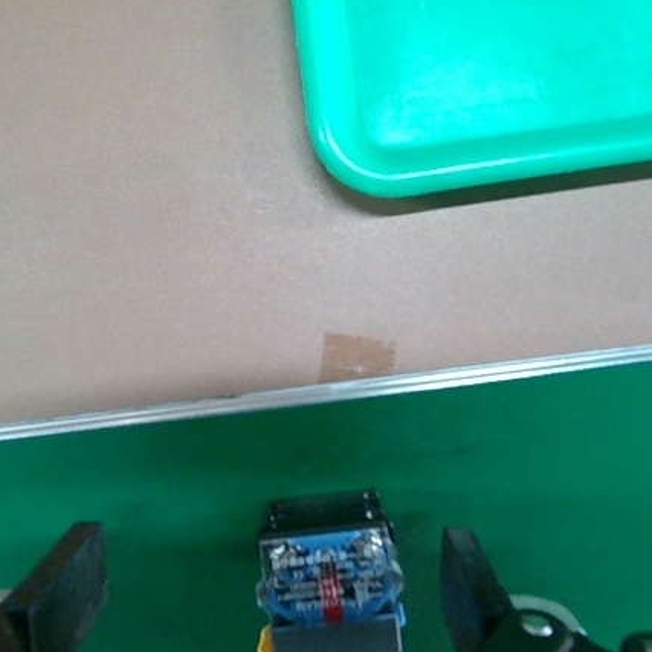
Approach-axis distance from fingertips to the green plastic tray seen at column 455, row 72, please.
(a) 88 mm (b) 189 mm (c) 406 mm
a
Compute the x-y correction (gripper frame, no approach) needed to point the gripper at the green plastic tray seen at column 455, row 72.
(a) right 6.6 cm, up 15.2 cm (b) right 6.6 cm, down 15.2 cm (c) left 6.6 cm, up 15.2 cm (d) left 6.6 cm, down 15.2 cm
a
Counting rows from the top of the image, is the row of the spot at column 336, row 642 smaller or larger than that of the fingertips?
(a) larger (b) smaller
a
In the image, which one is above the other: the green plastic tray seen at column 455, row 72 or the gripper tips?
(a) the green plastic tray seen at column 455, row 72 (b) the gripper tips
a
